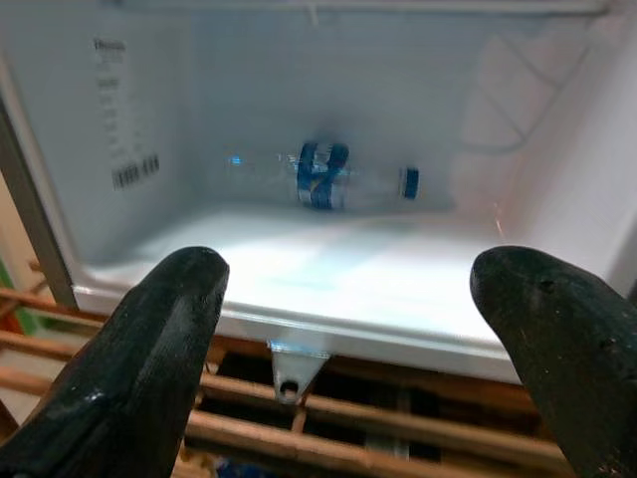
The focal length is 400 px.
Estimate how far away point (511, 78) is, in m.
0.334
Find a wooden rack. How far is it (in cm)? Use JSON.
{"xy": [485, 428], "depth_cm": 26.1}
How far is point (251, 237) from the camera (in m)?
0.362
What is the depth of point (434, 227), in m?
0.379
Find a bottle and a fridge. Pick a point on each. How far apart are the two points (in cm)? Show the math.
Bottle: at (328, 184), depth ≈ 37.9 cm
Fridge: at (157, 119), depth ≈ 37.6 cm
Gap in the image plane ≈ 17.3 cm
Depth gap = 37.9 − 37.6 = 0.3 cm
Straight-line distance = √(gap in the image plane² + depth gap²) = √(17.3² + 0.3²) = 17.3 cm
